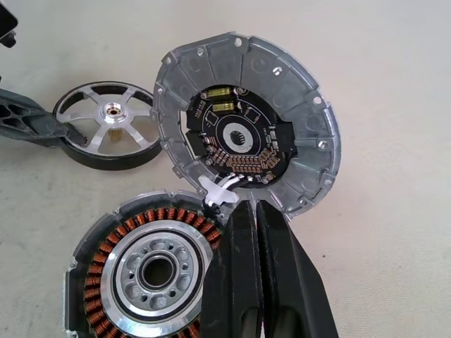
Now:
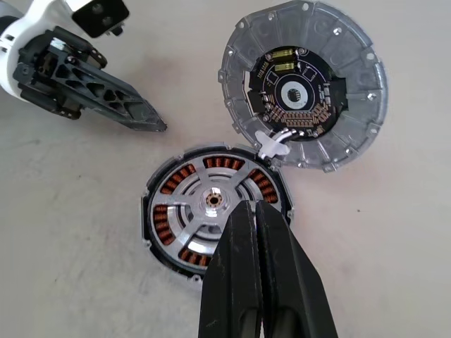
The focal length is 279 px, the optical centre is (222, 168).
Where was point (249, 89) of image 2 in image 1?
[188, 129]
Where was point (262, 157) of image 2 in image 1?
[209, 204]
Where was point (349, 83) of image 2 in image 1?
[296, 128]
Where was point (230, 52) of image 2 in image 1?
[160, 90]
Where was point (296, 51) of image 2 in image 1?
[234, 90]
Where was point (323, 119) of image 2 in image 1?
[272, 165]
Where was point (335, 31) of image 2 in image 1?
[275, 70]
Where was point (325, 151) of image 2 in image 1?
[277, 199]
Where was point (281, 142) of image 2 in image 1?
[228, 189]
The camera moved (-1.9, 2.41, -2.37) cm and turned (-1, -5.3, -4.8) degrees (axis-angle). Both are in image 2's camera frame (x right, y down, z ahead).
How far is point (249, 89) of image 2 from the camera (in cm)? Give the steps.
Match in image 1: (188, 129)
Lens distortion: small
Without the rotation = (188, 129) rotated by (1, 5.3, 4.8) degrees = (217, 123)
Shift in y = 123 − 89 = 34 px
Pixels from centre = 123 − 168 = -45 px
Depth = (focal length × move down − pixels from centre × move ahead) / shift = (279 × 2.41 − (-45) × (-2.37)) / 34 = (672.39 − 106.65) / 34 = 565.74 / 34 = 16.6 cm
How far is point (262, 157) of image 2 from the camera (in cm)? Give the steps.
Match in image 1: (209, 204)
Lens distortion: small
Without the rotation = (209, 204) rotated by (1, 5.3, 4.8) degrees = (232, 199)
Shift in y = 199 − 157 = 42 px
Pixels from centre = 199 − 168 = 31 px
Depth = (focal length × move down − pixels from centre × move ahead) / shift = (279 × 2.41 − 31 × (-2.37)) / 42 = (672.39 − (-73.47)) / 42 = 745.86 / 42 = 17.8 cm
